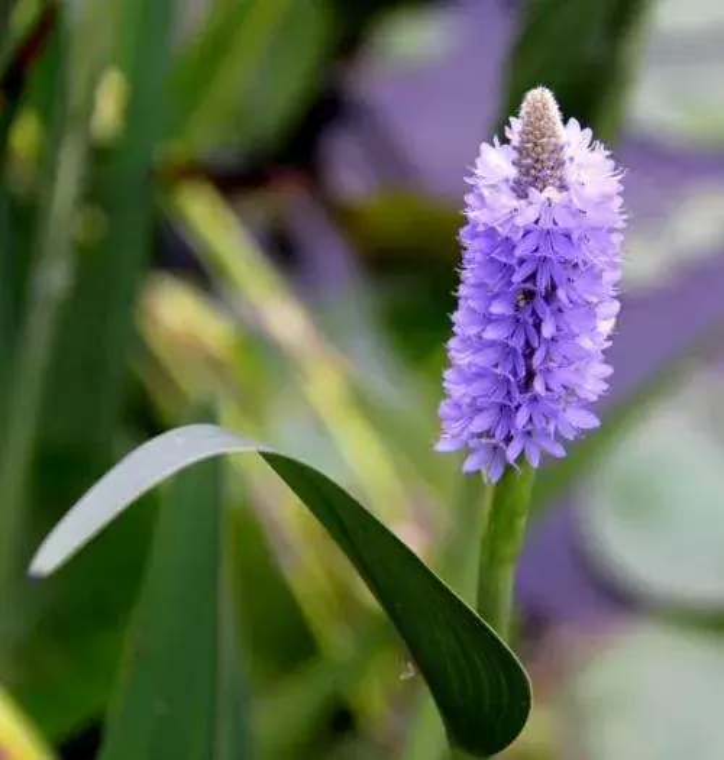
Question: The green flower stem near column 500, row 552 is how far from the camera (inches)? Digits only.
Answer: 19.8

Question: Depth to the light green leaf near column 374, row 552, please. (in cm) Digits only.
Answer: 49.2

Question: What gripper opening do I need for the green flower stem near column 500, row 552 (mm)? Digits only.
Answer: 8

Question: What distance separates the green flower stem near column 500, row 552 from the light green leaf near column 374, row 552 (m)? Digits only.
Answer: 0.031

